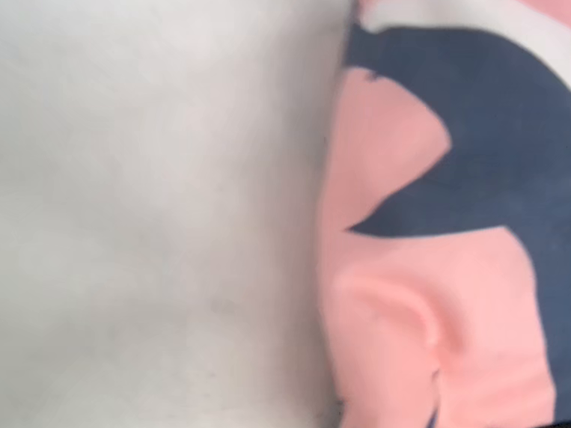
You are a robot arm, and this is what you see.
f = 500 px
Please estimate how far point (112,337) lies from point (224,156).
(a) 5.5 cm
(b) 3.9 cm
(a)
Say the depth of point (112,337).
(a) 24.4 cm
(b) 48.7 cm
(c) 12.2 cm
(c)
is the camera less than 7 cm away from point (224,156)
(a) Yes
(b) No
(b)
